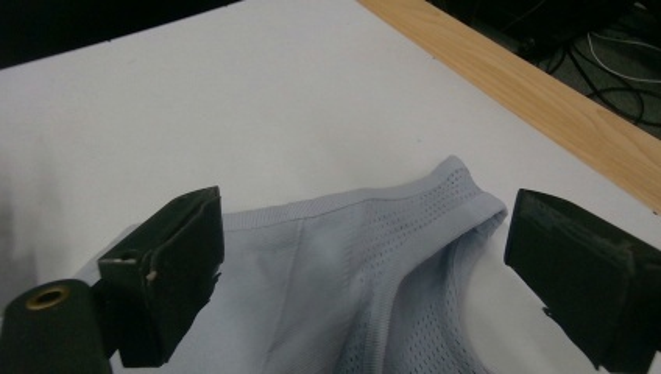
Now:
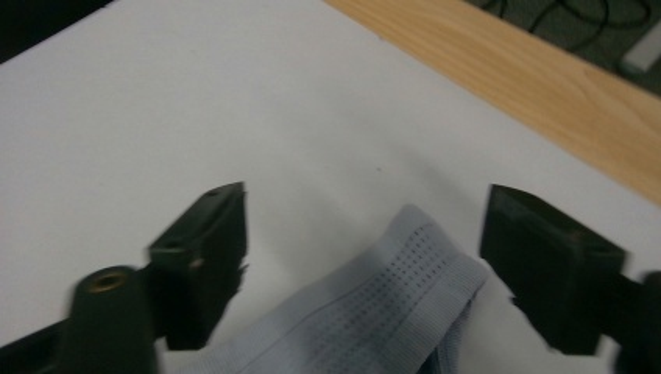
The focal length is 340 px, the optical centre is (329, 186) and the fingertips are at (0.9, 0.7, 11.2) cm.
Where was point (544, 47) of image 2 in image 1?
[567, 89]
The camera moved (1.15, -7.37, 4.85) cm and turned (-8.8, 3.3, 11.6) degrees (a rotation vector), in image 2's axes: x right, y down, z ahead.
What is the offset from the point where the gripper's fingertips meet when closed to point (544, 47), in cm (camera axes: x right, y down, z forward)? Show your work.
Match in image 1: (567, 89)
Lens distortion: small
Corrected for the turn = (567, 89) rotated by (8.8, -3.3, -11.6) degrees = (524, -12)
Shift in y = -12 - 47 = -59 px
Pixels from centre = -12 - 186 = -198 px
Depth = (focal length * move down - pixels from centre * move ahead) / shift = (340 * (-7.37) - (-198) * 4.85) / (-59) = (-2505.8 - (-960.3)) / (-59) = -1545.5 / (-59) = 26.2 cm
Right of the camera: about 16.7 cm
Down from the camera: about -10.9 cm
From the fingertips = (right, down, depth) - fingertips = (16.7, -10.9, 26.2) - (0.9, 0.7, 11.2) = (15.8, -11.6, 15.0) cm
Would closing now pinch that exact spot? no
